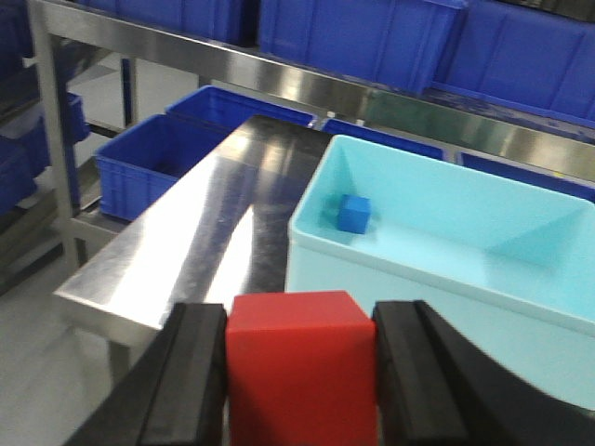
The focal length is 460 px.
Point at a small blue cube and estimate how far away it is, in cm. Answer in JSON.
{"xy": [353, 212], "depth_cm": 55.5}
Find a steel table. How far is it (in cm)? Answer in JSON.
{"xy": [200, 237], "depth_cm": 52.0}
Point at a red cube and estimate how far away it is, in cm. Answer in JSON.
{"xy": [299, 367], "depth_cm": 10.2}
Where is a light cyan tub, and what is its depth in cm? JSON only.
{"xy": [437, 252], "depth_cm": 57.1}
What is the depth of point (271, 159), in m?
0.71
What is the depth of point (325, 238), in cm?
55.5
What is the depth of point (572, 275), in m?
0.53
